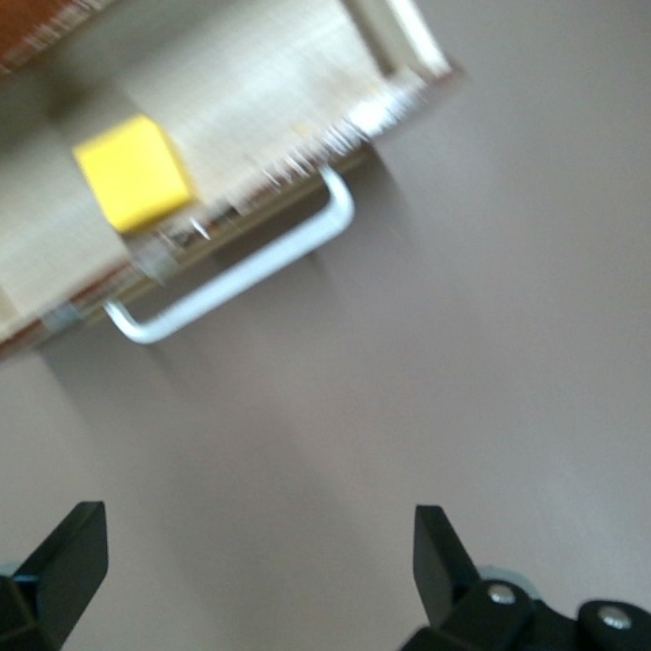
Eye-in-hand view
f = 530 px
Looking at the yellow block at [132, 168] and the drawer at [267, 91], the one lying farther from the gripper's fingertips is the drawer.
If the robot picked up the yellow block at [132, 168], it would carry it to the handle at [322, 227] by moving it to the right in the frame.
